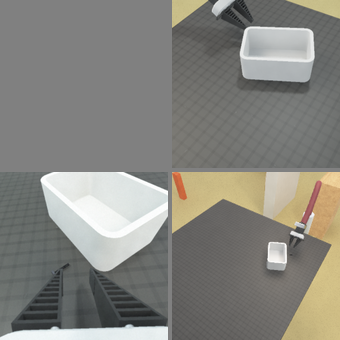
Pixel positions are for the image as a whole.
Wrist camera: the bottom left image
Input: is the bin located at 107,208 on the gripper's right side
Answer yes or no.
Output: yes
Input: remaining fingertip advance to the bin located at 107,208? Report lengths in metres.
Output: 0.150 m
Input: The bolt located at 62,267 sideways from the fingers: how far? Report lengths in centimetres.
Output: left 1.4 cm
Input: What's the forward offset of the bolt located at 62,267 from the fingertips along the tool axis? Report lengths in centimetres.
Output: 4.9 cm
